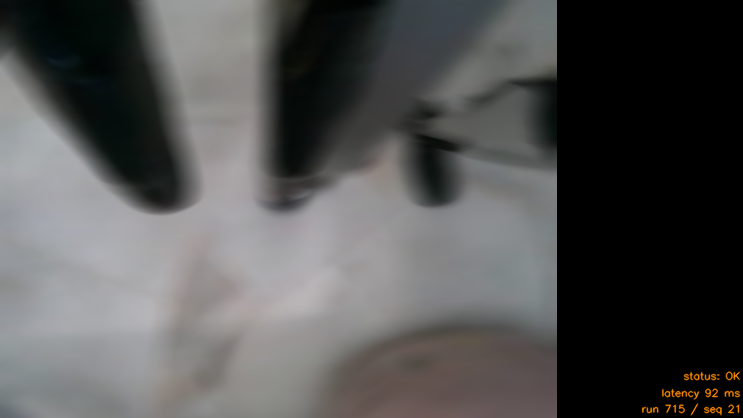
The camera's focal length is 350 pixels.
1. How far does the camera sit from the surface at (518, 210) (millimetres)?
629 mm
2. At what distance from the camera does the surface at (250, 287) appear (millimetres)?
615 mm
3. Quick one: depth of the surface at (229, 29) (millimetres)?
650 mm
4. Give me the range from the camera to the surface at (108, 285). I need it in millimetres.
614 mm
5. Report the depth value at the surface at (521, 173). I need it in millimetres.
634 mm
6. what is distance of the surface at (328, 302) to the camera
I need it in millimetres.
614 mm
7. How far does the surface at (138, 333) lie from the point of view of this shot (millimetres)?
609 mm
